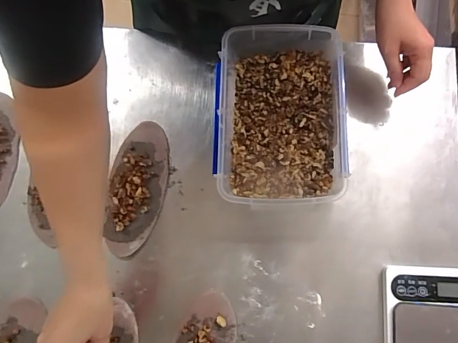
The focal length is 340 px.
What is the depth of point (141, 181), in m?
0.499
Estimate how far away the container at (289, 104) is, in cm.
50.2
